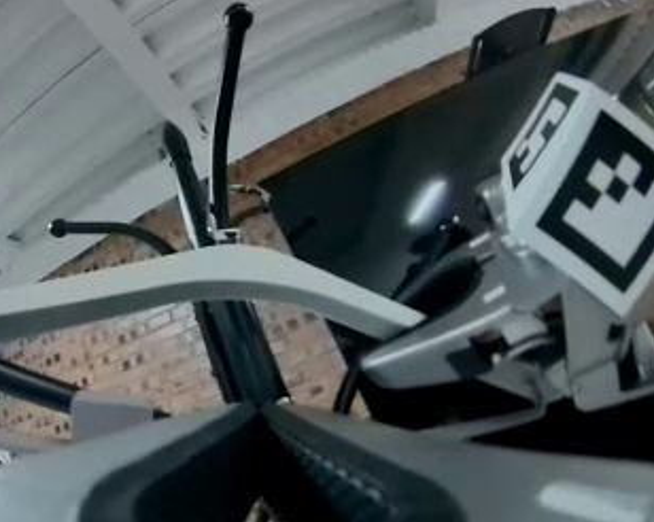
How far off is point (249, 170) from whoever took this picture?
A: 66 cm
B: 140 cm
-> B
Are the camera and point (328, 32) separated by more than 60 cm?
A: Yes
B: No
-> A
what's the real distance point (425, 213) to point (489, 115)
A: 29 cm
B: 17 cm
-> B
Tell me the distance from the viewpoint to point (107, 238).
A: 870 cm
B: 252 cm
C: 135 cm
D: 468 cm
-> C
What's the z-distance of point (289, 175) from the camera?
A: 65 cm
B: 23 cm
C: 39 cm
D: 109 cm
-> C
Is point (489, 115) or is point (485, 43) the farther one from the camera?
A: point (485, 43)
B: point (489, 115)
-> A
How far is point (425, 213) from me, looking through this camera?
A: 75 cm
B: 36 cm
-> B
